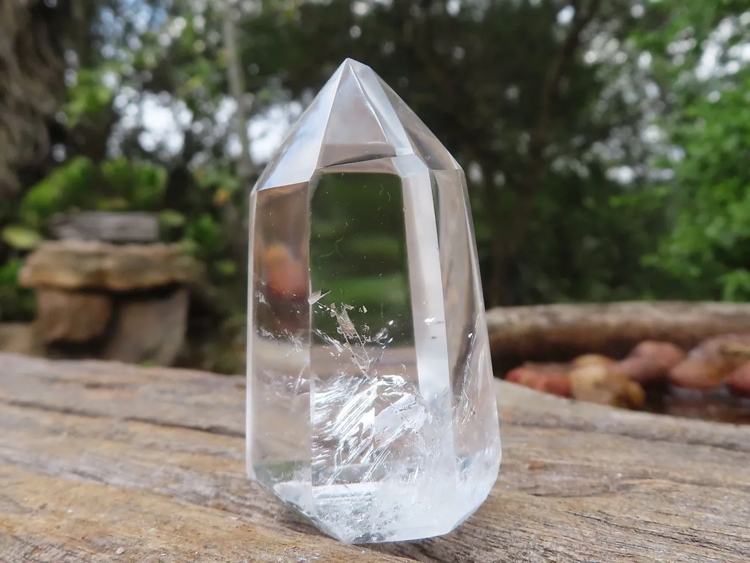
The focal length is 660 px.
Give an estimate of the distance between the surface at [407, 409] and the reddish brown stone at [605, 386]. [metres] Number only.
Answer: 0.206
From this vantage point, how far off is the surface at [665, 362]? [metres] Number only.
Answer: 0.414
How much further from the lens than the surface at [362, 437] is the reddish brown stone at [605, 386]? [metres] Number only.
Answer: 0.166
